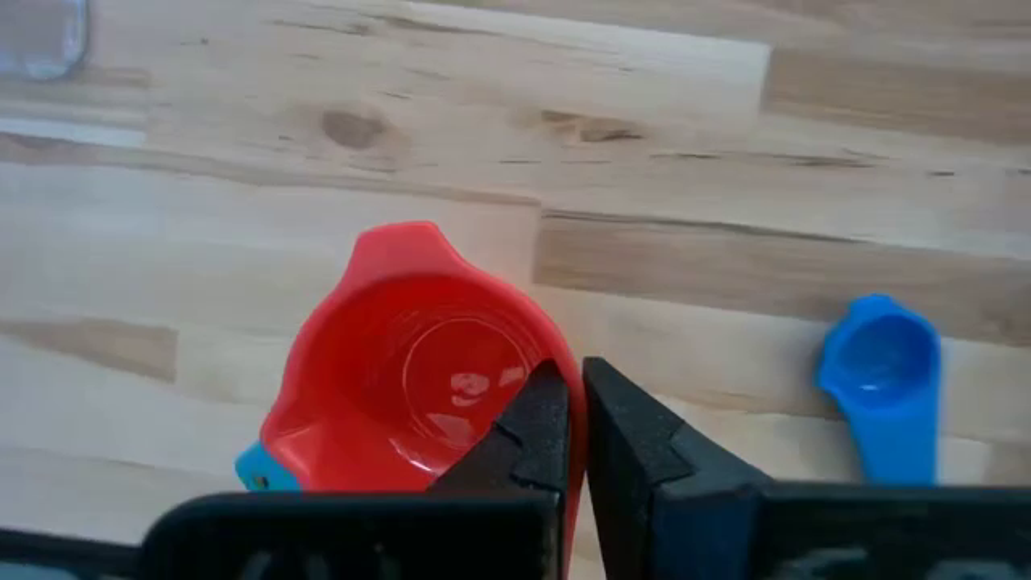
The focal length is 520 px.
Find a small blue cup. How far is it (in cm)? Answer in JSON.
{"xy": [881, 374], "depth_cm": 25.9}
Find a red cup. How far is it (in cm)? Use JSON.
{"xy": [422, 382], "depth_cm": 12.8}
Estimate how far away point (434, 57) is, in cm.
26.0
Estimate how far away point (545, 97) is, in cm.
26.2
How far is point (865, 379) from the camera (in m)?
0.260
